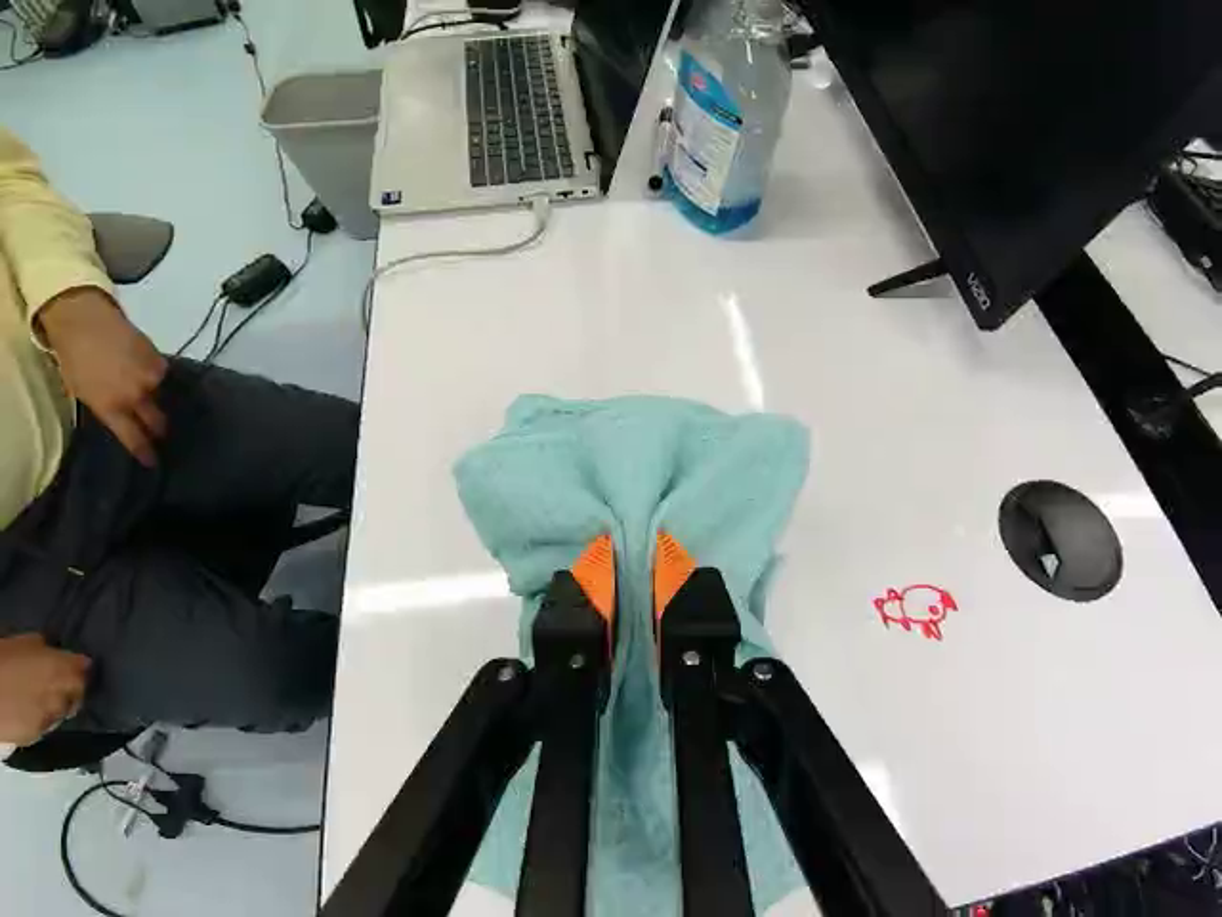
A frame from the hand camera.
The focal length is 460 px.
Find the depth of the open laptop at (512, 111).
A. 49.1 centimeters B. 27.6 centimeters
A.
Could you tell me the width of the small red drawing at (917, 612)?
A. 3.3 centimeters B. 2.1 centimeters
A.
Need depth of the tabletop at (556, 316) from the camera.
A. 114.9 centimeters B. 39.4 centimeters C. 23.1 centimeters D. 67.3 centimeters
B.
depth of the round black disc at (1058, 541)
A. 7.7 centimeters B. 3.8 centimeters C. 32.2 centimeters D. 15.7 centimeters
C.
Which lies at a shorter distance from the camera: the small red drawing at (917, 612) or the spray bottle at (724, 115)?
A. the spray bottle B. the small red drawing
B.
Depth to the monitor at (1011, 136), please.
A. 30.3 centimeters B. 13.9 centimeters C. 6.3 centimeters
A.
